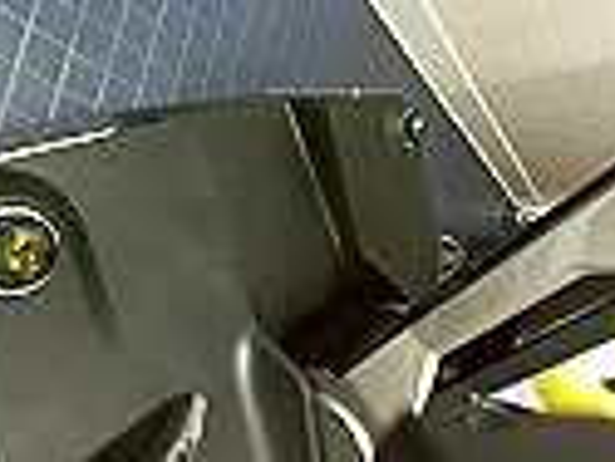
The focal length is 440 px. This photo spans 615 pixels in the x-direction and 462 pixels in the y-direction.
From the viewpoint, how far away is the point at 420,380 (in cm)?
37.9

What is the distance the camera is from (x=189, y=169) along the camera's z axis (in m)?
0.369

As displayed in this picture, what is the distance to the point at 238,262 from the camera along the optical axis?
1.437ft

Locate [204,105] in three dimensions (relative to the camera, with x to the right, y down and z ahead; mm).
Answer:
(-111, -134, 463)

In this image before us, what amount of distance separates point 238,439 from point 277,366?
7.1 centimetres

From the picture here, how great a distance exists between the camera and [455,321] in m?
0.367

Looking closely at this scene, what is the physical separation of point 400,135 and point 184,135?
14.93 inches

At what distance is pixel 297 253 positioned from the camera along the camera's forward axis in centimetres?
50.8

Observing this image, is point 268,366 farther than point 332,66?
No

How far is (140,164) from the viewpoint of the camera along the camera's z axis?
33.3cm

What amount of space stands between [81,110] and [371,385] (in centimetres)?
46.3

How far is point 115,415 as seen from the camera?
295mm

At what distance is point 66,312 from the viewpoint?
0.903ft

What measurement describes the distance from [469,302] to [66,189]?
1.024ft

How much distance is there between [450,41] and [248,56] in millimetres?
744

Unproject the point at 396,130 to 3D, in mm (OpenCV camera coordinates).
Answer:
(124, -144, 648)

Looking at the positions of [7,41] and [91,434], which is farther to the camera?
[7,41]

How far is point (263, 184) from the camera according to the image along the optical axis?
48.6cm

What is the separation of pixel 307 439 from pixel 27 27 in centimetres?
53.9

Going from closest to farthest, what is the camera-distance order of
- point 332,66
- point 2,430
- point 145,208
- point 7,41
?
point 2,430 < point 145,208 < point 7,41 < point 332,66

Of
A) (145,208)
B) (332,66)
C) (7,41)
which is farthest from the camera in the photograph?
(332,66)

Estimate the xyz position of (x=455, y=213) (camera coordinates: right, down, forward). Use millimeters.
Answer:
(496, -58, 1557)

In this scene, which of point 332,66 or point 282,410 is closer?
point 282,410
